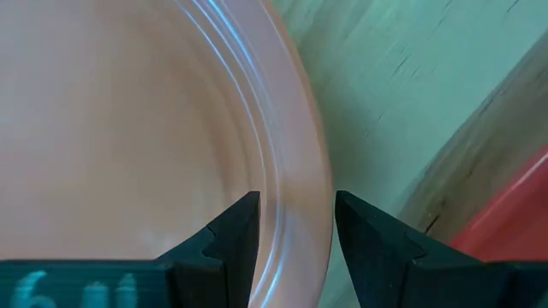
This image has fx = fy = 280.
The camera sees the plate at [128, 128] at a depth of 11.7 centimetres.
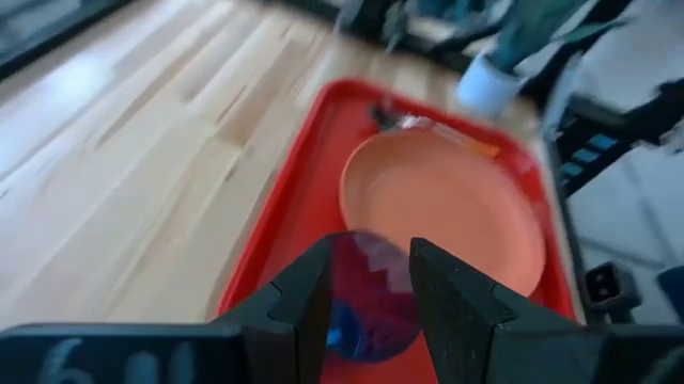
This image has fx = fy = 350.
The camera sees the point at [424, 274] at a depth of 9.2 centimetres.
